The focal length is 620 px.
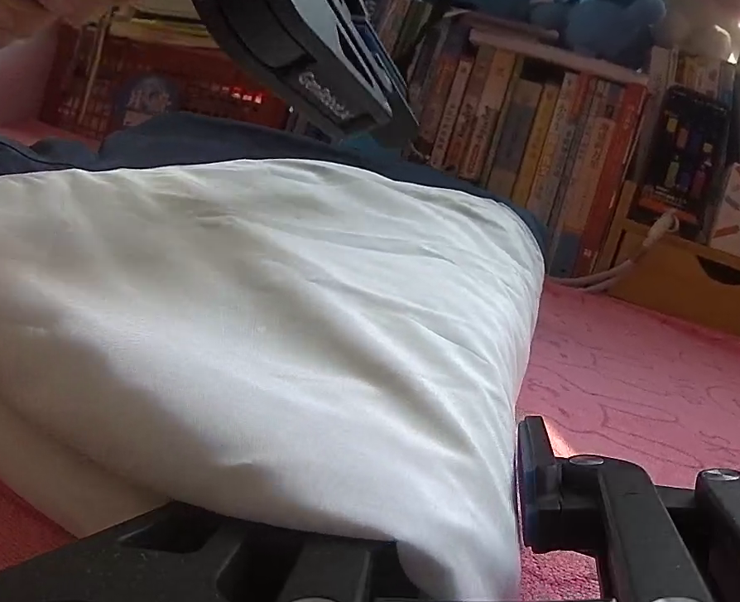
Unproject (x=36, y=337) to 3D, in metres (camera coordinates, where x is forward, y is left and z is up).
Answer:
(0.103, 0.062, -0.007)

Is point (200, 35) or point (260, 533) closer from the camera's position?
point (260, 533)

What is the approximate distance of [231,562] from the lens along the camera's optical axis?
7.0 centimetres

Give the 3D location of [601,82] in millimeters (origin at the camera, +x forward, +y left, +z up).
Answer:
(591, -236, 232)

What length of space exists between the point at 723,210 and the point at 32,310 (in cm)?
61.9

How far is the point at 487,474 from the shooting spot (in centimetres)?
9.7

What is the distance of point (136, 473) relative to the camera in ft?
0.295

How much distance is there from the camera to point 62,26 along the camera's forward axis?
26.93 inches

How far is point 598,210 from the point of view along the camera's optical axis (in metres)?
0.594

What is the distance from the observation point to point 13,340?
104mm

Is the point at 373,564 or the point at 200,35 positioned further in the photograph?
the point at 200,35

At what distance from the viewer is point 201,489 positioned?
84 mm

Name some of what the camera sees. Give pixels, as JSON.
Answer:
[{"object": "garment", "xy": [220, 295]}]

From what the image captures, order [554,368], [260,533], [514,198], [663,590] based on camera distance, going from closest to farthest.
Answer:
1. [663,590]
2. [260,533]
3. [554,368]
4. [514,198]

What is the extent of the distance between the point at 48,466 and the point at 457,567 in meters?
0.078

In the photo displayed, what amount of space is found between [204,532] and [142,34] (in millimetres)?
631

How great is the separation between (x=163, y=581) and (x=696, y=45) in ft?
2.415

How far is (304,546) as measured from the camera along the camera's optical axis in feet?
0.242
